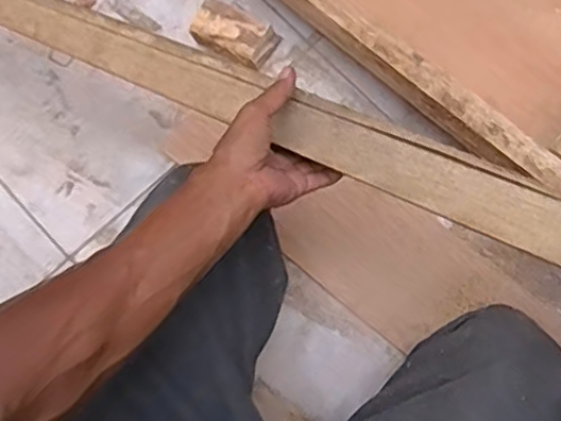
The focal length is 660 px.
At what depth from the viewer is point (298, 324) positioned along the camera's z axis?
803 mm

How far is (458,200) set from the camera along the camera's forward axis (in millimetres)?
540

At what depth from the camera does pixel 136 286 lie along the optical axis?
1.560 feet

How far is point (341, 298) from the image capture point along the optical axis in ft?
2.64

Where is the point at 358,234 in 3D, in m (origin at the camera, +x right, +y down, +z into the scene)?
(0.100, 0.030, 0.820)

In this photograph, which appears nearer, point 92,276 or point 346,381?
point 92,276

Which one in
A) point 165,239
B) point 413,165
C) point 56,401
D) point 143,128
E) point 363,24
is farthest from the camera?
point 143,128

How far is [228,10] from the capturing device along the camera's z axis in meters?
0.88

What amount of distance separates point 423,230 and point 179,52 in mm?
349

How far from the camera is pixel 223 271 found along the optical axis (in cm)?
61.5

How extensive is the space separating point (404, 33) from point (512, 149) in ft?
0.69

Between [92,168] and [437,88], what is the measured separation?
17.70 inches

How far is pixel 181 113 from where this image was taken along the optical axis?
0.90 m

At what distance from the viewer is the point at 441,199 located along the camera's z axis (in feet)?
1.79

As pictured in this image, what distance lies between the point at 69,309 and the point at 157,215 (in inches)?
3.51

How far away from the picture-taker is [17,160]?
92.2 centimetres

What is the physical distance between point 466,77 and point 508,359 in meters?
0.39

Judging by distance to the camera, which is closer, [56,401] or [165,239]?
[56,401]

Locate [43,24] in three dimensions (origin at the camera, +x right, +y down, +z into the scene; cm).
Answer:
(-22.7, -18.6, 72.2)

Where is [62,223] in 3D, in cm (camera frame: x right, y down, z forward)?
(-25.5, 1.5, 88.5)

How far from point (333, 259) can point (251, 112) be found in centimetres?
30.8

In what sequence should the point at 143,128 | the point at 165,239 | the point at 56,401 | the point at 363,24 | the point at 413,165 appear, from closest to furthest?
the point at 56,401, the point at 165,239, the point at 413,165, the point at 363,24, the point at 143,128

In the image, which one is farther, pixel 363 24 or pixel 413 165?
pixel 363 24
